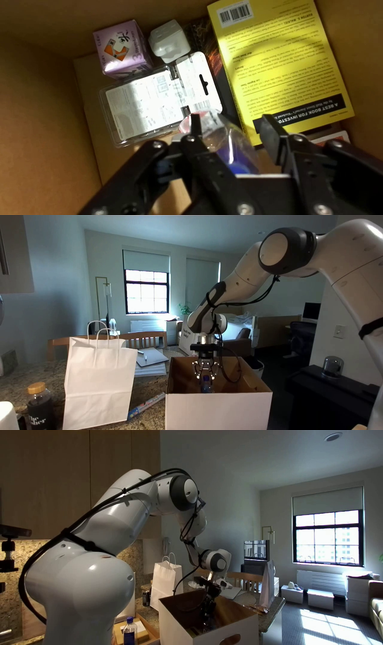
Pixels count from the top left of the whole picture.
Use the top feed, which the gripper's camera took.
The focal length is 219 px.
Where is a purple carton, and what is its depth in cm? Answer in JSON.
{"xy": [123, 49], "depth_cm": 29.7}
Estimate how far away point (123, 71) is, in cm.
30.7
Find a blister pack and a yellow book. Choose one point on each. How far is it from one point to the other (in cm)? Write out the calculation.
Blister pack: at (149, 101), depth ≈ 33.3 cm
Yellow book: at (280, 71), depth ≈ 29.8 cm
Offset in the image plane ≈ 19.0 cm
Depth offset = 33.3 - 29.8 = 3.5 cm
Straight-line distance = sqrt(offset in the image plane^2 + depth offset^2) = sqrt(19.0^2 + 3.5^2) = 19.3 cm
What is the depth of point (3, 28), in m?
0.245
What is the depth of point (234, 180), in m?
0.086
